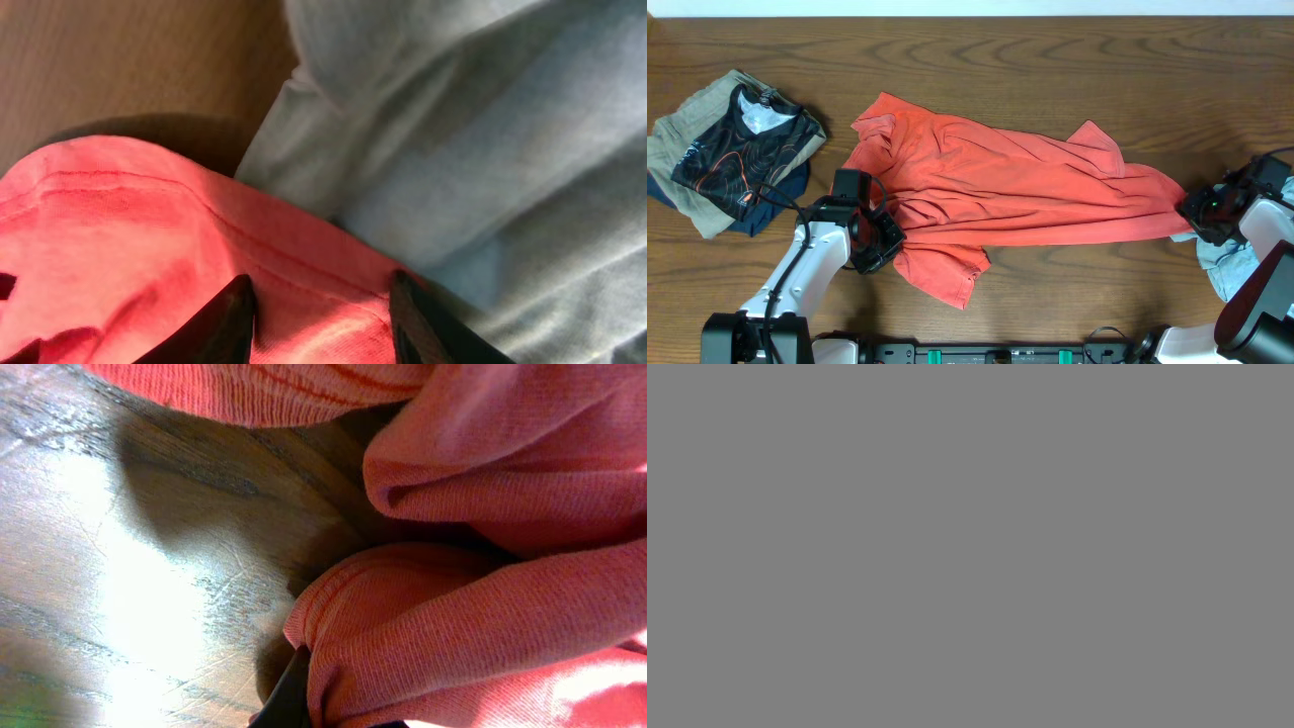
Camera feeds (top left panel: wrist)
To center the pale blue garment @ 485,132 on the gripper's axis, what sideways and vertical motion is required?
4 centimeters to the right and 5 centimeters up.

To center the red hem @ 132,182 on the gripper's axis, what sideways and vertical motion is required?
7 centimeters to the left and 2 centimeters up.

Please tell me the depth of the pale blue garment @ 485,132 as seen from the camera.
It's 8 centimeters away.

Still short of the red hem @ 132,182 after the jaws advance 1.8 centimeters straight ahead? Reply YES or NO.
YES.

